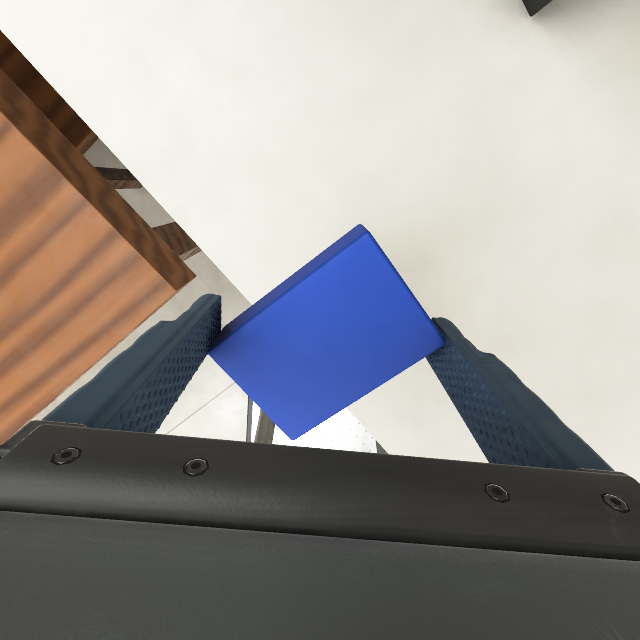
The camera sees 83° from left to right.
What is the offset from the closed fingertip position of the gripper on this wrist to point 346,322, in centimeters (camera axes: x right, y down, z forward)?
(1.0, -0.2, -3.3)

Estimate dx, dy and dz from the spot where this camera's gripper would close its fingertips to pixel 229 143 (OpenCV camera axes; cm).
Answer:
(-8.4, -16.1, 11.5)

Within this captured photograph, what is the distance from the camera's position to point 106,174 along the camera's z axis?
94.2 cm

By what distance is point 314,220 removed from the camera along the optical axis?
34.7 cm

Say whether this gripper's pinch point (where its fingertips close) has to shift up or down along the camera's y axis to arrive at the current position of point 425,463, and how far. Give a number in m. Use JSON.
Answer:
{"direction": "down", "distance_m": 0.027}

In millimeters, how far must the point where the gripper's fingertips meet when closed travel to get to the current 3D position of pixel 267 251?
174

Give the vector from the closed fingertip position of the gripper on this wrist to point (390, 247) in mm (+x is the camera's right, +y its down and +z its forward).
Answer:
(66, -75, 148)

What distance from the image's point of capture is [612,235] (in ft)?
1.16

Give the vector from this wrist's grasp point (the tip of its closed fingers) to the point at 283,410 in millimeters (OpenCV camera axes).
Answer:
(-23, 45, -15)

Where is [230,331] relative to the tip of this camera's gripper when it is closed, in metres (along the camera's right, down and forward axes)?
(-0.049, 0.003, -0.025)

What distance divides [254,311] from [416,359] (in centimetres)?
8.6

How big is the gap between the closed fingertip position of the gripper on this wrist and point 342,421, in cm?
110.3

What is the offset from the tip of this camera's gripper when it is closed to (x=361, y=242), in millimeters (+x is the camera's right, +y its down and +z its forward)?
(15, -38, -46)

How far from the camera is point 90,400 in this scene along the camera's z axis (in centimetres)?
10.0

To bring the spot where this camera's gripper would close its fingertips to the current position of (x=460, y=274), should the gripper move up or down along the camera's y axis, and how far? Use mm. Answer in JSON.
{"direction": "up", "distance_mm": 49}

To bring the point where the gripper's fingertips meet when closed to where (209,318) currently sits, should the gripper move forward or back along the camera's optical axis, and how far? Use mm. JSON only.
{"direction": "back", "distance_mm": 27}

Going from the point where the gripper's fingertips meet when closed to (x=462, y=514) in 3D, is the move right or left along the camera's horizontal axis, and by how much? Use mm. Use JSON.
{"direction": "right", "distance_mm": 22}

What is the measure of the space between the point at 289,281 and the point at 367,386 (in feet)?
0.22

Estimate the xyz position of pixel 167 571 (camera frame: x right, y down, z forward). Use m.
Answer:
(-0.021, 0.035, 0.050)

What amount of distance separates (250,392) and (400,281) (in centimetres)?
9.5
